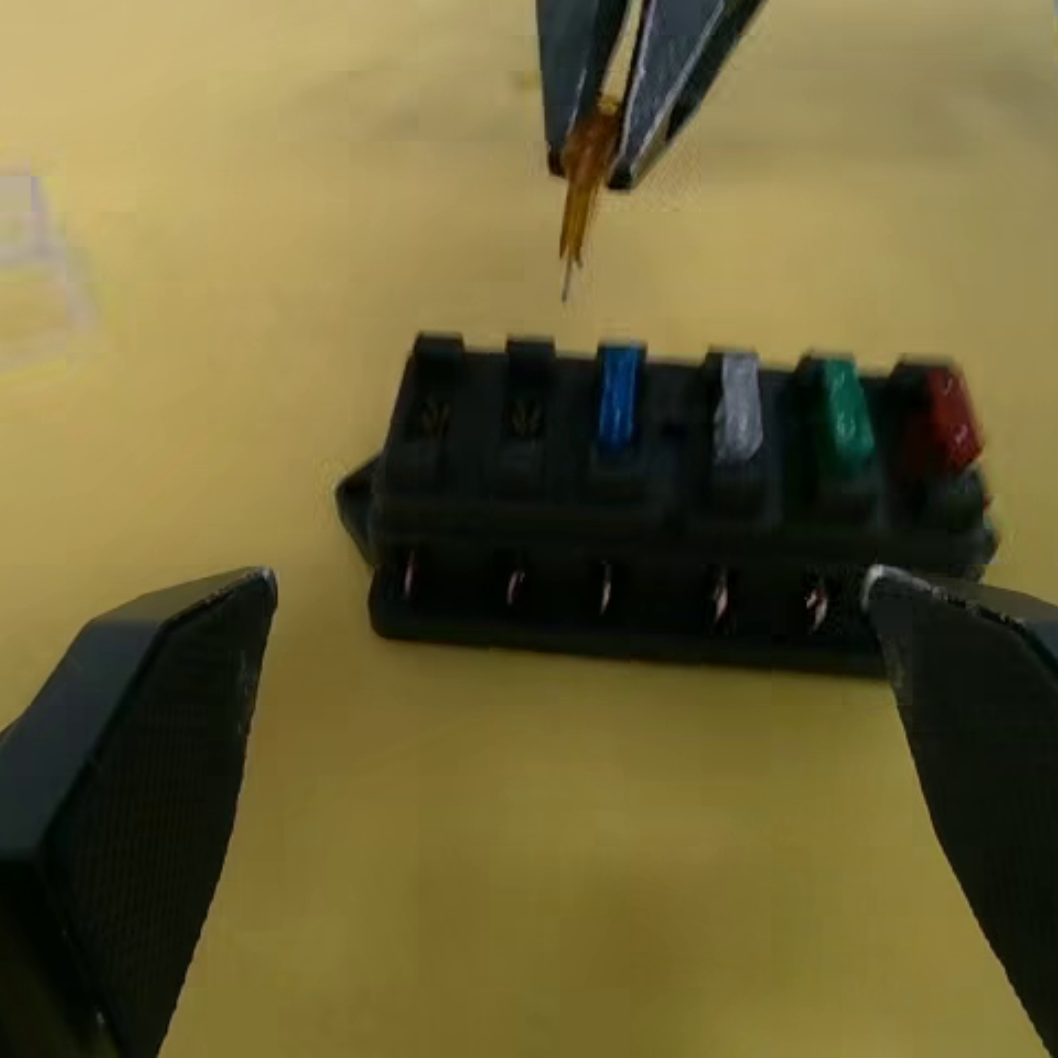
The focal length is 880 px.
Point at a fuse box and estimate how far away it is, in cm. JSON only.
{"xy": [613, 505], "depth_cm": 12.9}
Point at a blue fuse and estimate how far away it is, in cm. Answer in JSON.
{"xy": [618, 362], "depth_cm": 13.7}
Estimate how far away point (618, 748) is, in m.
0.136
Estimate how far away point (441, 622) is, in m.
0.136
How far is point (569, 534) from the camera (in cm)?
13.0
